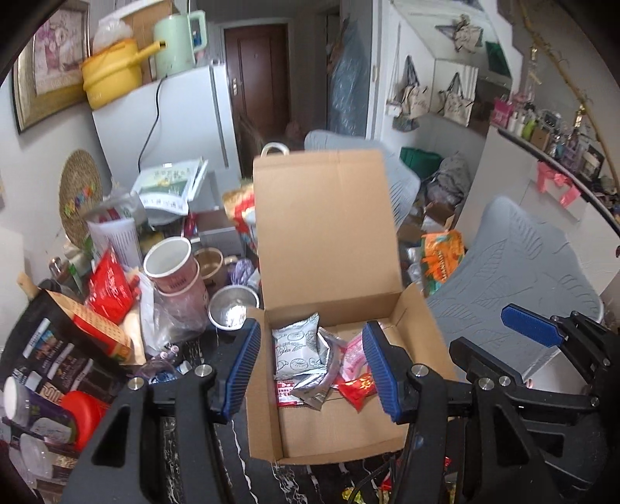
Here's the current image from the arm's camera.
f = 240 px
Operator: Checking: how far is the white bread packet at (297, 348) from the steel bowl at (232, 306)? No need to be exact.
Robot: 0.18 metres.
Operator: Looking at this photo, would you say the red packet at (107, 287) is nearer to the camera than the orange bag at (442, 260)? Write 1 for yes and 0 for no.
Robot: 1
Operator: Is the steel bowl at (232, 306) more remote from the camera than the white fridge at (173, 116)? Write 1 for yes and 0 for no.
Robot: 0
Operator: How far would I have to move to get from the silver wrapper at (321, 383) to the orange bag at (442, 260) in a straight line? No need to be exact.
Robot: 1.23 metres.
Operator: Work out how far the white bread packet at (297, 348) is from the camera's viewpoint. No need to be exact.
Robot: 0.34 metres.
